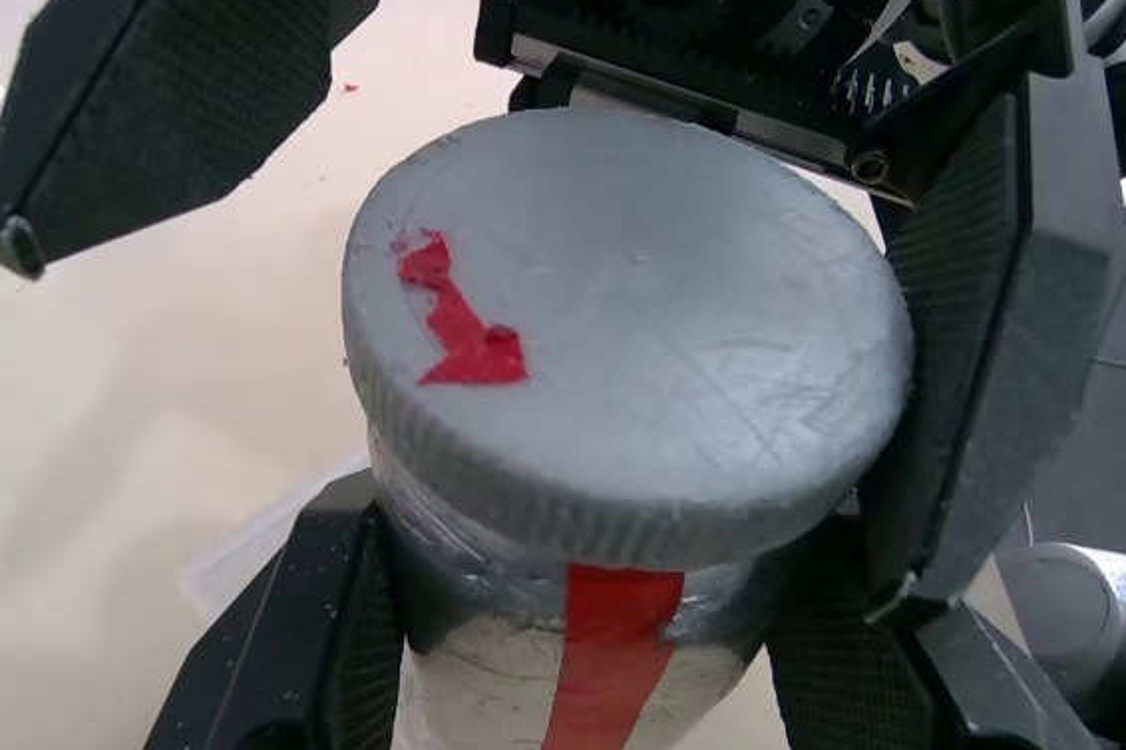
Query: I'd like to know the width of the grey lid located at column 709, row 317. Measure in centimeters. Tell me briefly.
Result: About 4.4 cm across.
Query: Depth to the grey lid located at column 709, row 317, please. Measure in centimeters. Tell me briefly.
Result: 6.1 cm from the camera.
